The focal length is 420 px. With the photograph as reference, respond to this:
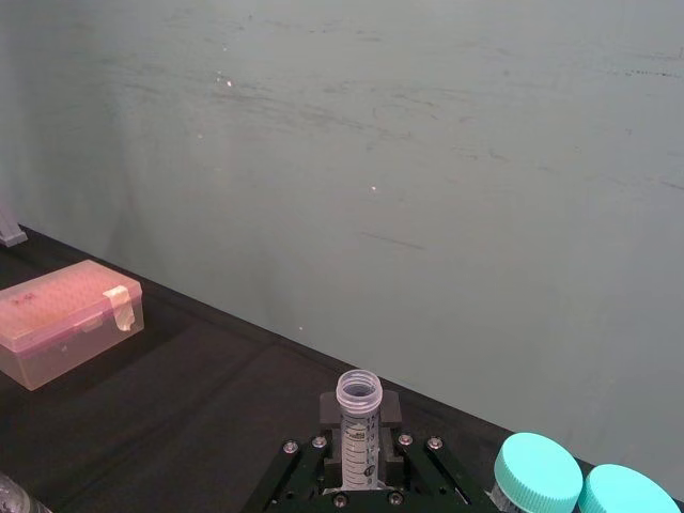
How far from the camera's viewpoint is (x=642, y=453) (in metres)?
0.673

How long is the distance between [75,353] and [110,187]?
78.4cm

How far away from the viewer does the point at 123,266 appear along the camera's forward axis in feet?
3.750

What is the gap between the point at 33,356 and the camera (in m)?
0.336

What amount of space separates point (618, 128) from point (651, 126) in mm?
33

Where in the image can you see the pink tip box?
[64, 322]

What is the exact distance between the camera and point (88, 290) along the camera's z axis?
39.1cm

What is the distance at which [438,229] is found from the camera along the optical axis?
689mm

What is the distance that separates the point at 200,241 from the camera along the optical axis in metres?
0.953

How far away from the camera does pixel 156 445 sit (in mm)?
318

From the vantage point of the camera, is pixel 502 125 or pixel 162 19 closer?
pixel 502 125

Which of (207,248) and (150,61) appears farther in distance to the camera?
(207,248)

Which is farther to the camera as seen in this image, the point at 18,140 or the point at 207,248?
the point at 18,140

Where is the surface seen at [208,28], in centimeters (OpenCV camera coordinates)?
(-23.2, -40.6, 74.0)

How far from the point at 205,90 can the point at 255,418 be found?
656mm

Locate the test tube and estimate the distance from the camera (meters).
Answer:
(360, 399), 0.147 meters

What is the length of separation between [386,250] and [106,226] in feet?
2.582

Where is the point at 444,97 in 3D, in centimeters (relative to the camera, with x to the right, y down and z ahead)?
(15.1, -23.1, 60.7)

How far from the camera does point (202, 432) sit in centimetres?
33.2
